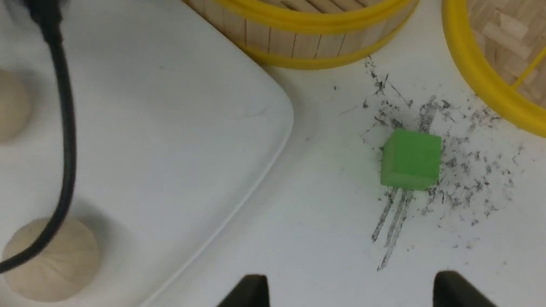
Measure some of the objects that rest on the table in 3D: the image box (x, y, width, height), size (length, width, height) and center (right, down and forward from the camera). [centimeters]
1. green cube: [381, 129, 61, 61], [3.9, 3.6, 3.6], [10.0, 0.8, 36.0] cm

